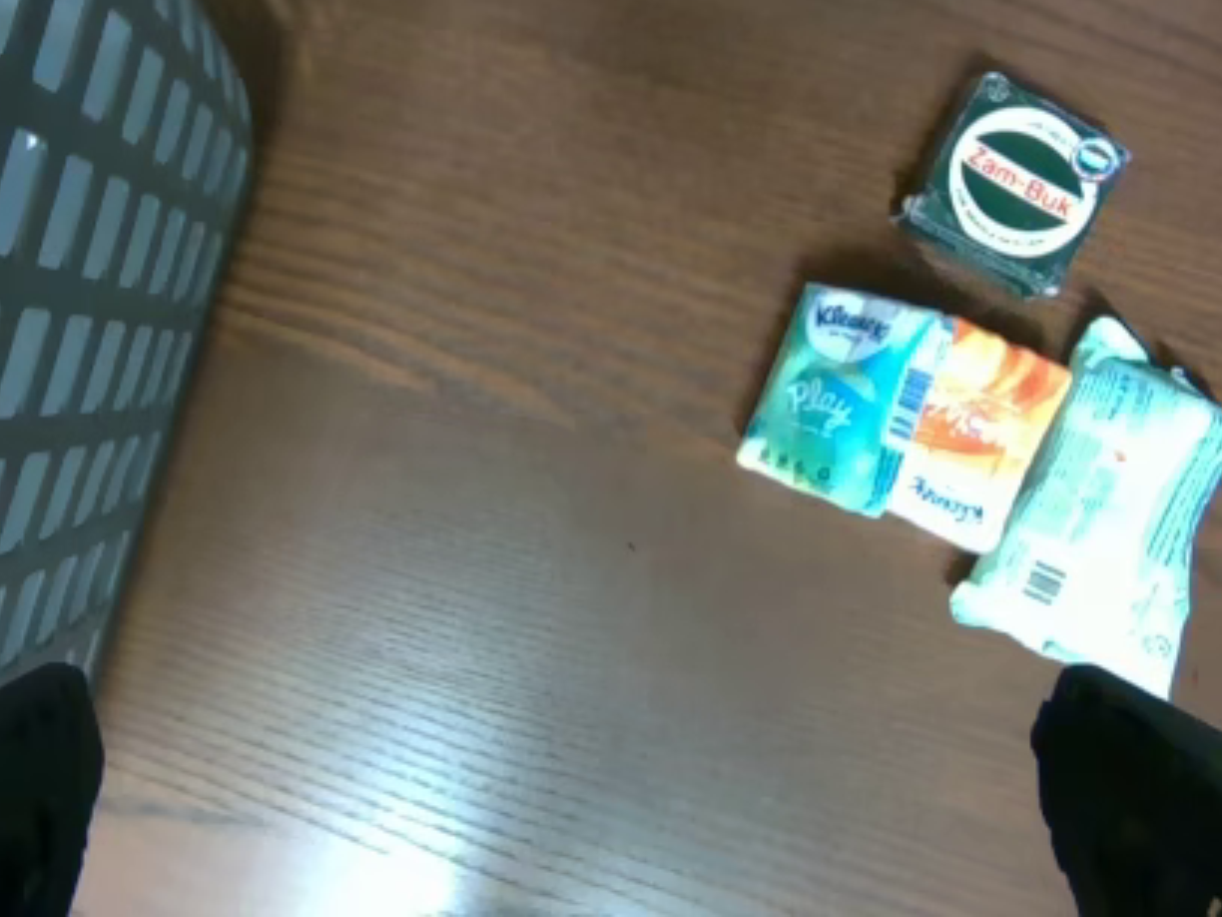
<question>Which edge of the photo, right or left, is the mint wipes pack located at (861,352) nearer to?</question>
<answer>right</answer>
<question>Would tapping the mint wipes pack from the right move it closer to the middle of the image?</question>
<answer>yes</answer>
